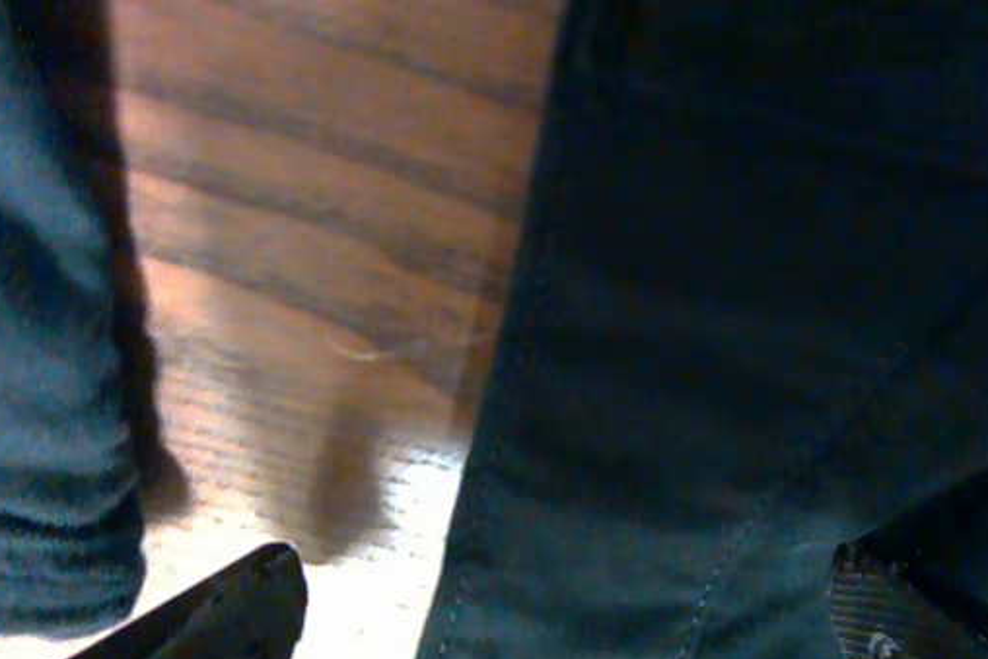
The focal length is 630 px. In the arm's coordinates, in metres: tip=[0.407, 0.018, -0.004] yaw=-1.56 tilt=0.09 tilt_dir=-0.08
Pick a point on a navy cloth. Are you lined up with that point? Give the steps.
Navy cloth: pixel (41, 502)
Where the gripper would land: (564, 551)
Error right in the picture ≈ -0.066 m
Error up in the picture ≈ 0.019 m
Picture right, in the arm's axes = (cos(yaw), sin(yaw)) = (cos(-1.56), sin(-1.56)) = (0.011, -1.000)
Picture up, in the arm's axes = (-sin(yaw), cos(yaw)) = (1.000, 0.011)
Move = error right · picture right + error up · picture up = -0.066 · (0.011, -1.000) + 0.019 · (1.000, 0.011) = (0.018, 0.066) m
Target = tip + move = (0.407, 0.018) + (0.018, 0.066) = (0.425, 0.084) m
Distance to move = √(0.018² + 0.066²) = 0.068 m
Lined up (within 0.02 m)? 0.068 ≥ 0.02, so no
